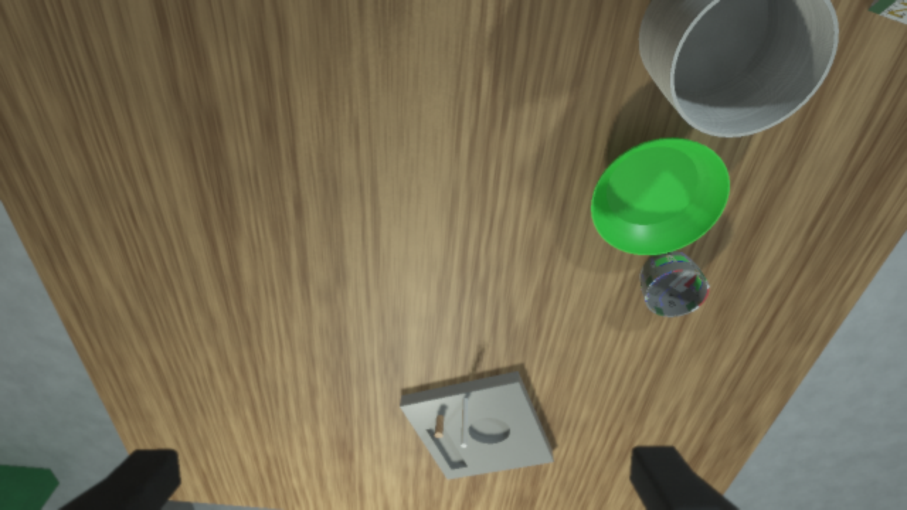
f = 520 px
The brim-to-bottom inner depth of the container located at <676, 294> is 2.0 cm.
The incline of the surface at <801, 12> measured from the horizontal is 89 deg.
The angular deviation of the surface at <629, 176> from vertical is 90 deg.
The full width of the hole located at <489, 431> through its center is 4.0 cm.
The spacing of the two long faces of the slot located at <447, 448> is 1.8 cm.
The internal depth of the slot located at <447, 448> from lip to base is 0.7 cm.
